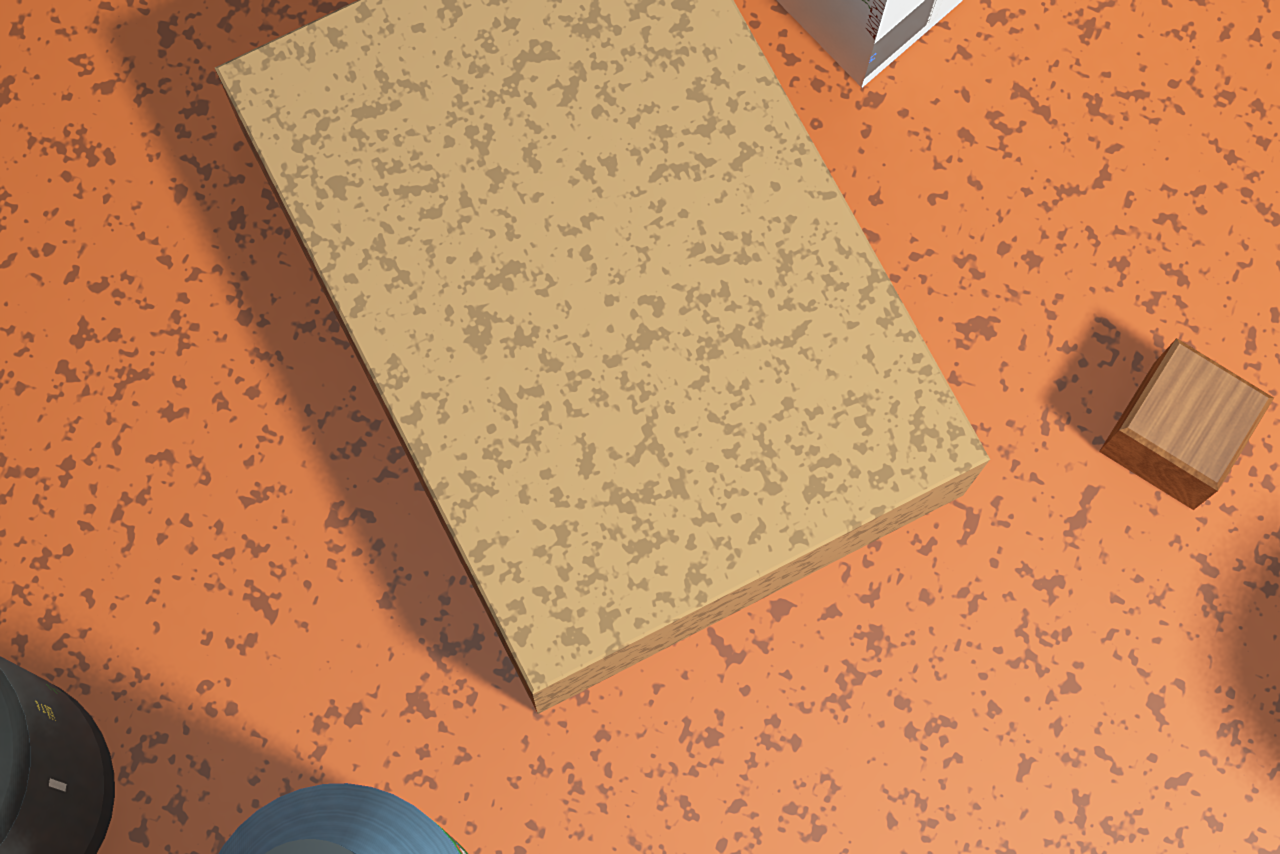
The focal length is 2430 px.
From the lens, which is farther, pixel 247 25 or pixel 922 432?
pixel 247 25

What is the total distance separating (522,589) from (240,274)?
0.445 ft

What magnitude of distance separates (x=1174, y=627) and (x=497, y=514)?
0.623ft

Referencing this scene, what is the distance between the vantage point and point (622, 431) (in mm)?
618

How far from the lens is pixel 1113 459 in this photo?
2.187 ft

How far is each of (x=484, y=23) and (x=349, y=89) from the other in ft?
0.131

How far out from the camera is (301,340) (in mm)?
673

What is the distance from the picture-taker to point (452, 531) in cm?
61.2

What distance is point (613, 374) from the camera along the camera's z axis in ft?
2.038

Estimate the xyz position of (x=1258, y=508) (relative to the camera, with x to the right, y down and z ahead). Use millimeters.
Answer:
(170, 22, 667)

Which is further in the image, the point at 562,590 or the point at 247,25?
the point at 247,25

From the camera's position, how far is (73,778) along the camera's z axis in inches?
23.40

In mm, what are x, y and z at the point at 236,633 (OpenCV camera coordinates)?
(-109, 56, 655)

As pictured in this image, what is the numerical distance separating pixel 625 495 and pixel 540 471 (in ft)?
0.074

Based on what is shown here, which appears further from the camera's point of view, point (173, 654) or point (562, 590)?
point (173, 654)

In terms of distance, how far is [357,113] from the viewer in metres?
0.636

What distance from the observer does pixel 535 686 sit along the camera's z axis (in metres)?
0.603
